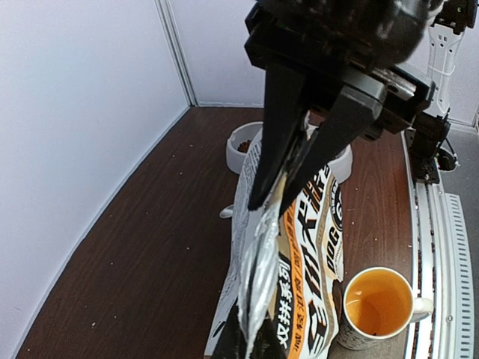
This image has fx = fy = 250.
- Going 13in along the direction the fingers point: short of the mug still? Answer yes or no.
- no
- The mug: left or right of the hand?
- right
